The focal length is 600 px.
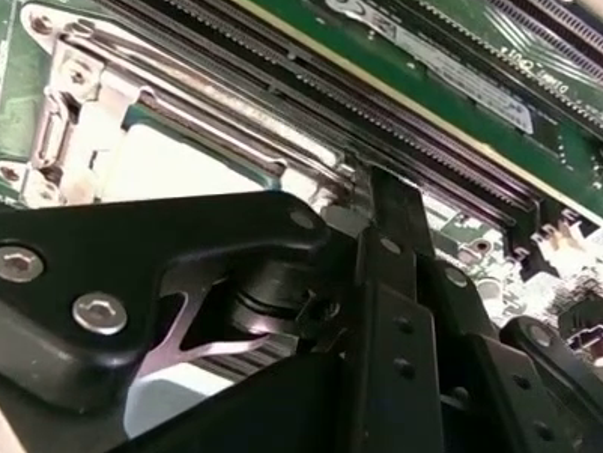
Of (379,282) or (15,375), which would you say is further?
(379,282)

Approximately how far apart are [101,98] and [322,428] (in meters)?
0.106

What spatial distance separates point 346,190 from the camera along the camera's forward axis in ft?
0.503

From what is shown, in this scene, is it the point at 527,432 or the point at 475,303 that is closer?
the point at 527,432

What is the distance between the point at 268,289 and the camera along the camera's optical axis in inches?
4.34

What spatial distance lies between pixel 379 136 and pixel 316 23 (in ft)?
0.157

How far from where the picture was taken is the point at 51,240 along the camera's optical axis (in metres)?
0.081

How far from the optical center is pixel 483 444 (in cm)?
8.1

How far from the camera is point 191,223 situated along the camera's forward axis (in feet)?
0.323

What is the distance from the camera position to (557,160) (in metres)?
0.116

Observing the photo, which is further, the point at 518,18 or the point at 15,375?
the point at 518,18

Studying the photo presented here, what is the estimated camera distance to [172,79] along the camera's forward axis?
5.69 inches

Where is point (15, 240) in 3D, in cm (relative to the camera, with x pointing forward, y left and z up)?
(7.8, 3.6, -0.2)

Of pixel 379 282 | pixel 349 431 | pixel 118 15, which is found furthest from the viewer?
pixel 118 15

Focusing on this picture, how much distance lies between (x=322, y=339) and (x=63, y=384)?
0.043 meters

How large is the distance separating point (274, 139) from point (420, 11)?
4.8 centimetres

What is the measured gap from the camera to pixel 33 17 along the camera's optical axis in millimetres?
144

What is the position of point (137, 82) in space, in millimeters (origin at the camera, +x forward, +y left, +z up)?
(145, 39, 34)

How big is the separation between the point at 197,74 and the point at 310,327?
70 mm

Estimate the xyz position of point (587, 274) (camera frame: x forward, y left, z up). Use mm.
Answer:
(166, -82, -14)

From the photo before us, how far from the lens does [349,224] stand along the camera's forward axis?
0.131m

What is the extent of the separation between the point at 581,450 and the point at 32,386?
3.35 inches

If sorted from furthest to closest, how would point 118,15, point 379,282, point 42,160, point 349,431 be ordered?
1. point 42,160
2. point 118,15
3. point 379,282
4. point 349,431
